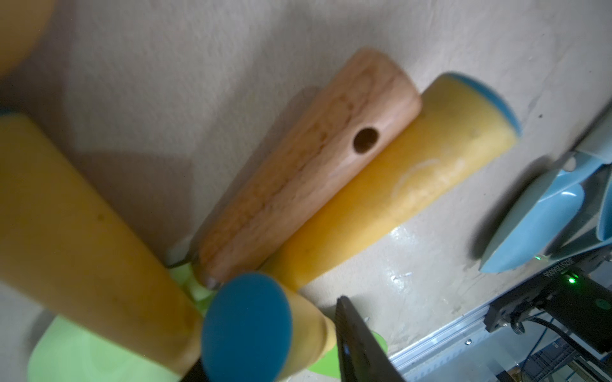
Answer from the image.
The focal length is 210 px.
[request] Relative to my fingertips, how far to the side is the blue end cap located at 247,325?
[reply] 0.013 m to the left.
